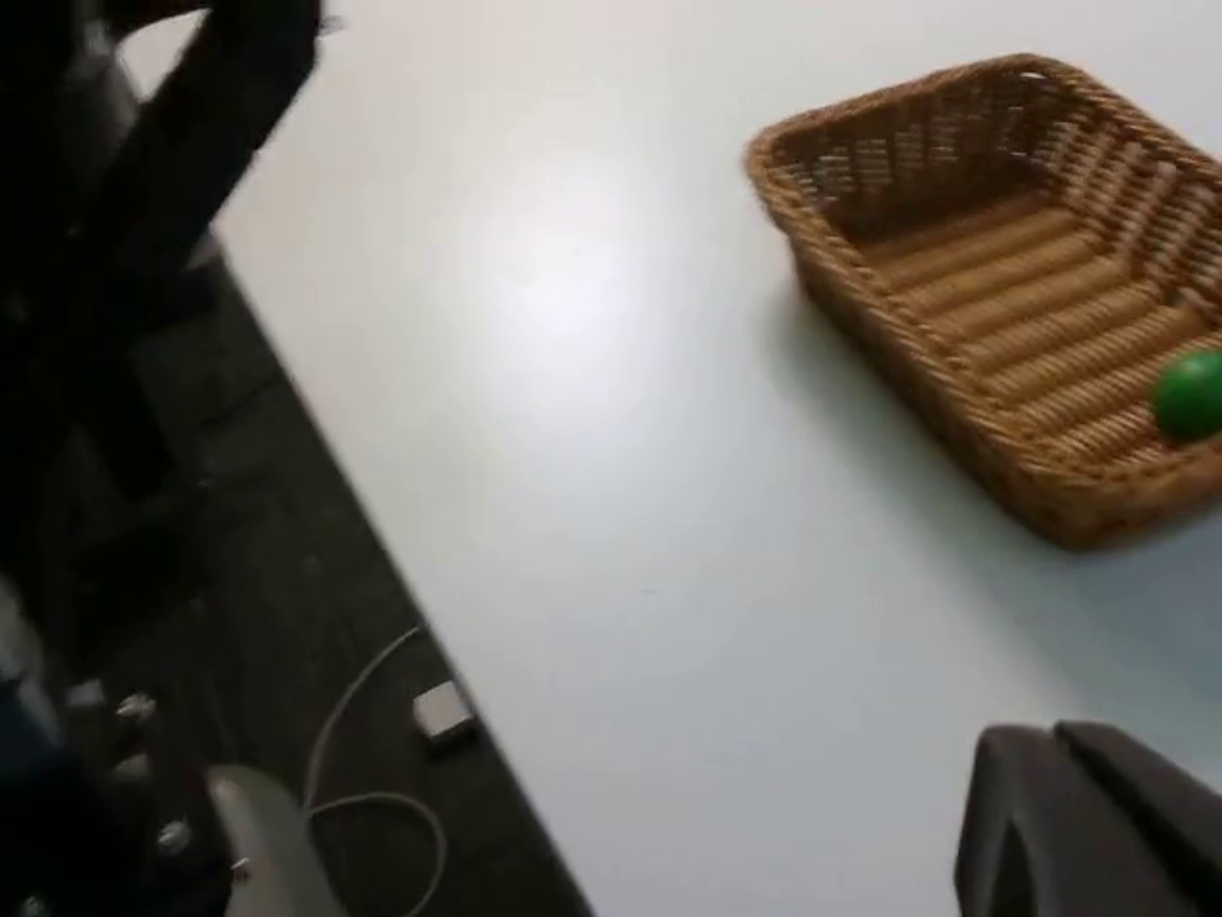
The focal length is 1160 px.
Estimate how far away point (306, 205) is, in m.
0.68
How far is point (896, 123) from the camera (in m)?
0.61
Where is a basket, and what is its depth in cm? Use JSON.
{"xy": [900, 306], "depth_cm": 51.0}
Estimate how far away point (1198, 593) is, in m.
0.47
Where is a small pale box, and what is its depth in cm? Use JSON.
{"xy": [445, 715], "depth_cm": 137.0}
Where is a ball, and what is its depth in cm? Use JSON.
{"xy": [1192, 394], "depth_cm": 48.4}
